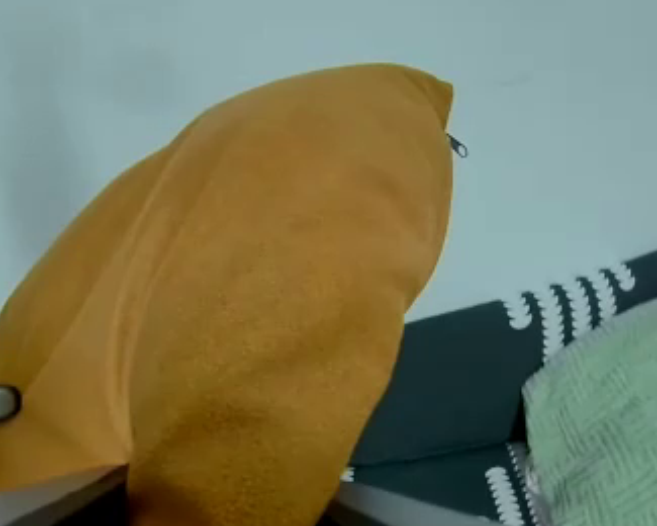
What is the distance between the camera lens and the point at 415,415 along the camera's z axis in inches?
27.93

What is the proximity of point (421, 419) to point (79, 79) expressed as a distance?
1.07 meters

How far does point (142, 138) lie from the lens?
0.53 meters

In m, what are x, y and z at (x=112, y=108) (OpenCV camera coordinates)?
(-0.397, -0.336, 0.492)

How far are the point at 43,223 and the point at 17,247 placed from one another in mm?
147

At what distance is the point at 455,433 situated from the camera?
2.323 feet

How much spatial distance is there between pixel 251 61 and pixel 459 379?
2.516 ft

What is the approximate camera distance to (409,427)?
0.71 m

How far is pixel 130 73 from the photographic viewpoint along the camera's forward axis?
473 millimetres

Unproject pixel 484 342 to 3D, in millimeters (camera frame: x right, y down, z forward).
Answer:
(356, 163, 695)

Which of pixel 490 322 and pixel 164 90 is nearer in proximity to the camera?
pixel 164 90

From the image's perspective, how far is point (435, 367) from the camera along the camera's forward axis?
70.5cm

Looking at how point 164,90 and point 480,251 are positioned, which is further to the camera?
point 480,251

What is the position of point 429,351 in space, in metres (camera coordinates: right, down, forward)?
(0.236, 0.190, 0.710)

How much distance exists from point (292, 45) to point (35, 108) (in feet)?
1.83

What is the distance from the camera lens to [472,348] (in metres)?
0.70

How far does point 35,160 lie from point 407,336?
0.97m

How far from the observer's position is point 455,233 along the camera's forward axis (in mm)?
657

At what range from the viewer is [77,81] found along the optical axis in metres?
0.46

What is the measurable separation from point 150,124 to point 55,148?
0.25m
